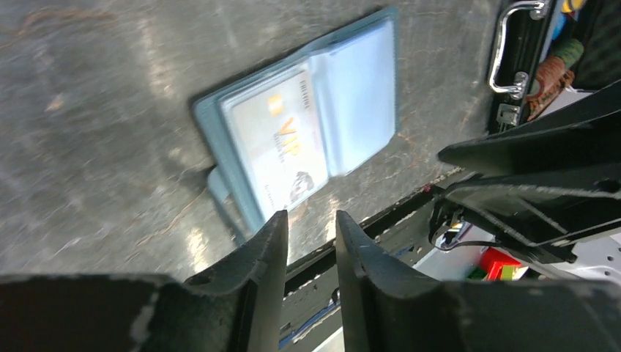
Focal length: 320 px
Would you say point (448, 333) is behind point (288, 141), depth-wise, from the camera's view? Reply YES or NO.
NO
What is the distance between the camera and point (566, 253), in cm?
39.7
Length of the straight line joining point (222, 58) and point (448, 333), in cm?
16.0
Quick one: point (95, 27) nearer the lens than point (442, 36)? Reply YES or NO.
YES
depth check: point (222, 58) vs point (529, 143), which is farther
point (529, 143)
